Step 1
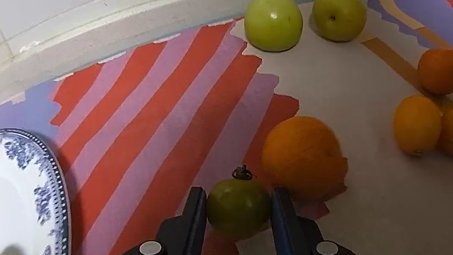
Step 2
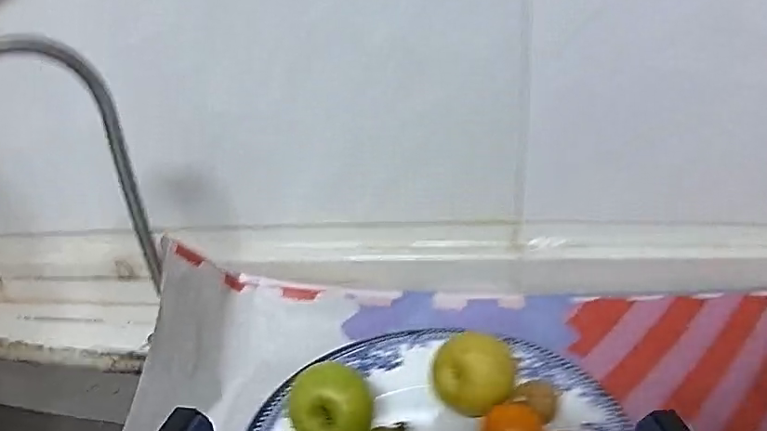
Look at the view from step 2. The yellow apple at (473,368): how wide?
The width across the yellow apple at (473,368) works out to 1.8 in.
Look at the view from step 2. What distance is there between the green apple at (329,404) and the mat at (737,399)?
The estimated distance from the mat at (737,399) to the green apple at (329,404) is 10.0 in.
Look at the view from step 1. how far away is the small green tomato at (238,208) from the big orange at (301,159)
Measured point to point, the big orange at (301,159) and the small green tomato at (238,208) are 1.4 in apart.
